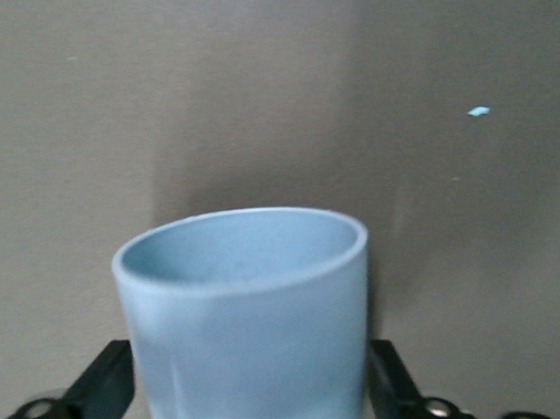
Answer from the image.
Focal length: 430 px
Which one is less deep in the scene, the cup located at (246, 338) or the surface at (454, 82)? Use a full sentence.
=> Comparing the cup located at (246, 338) and the surface at (454, 82), the smaller distance from the camera belongs to the cup located at (246, 338).
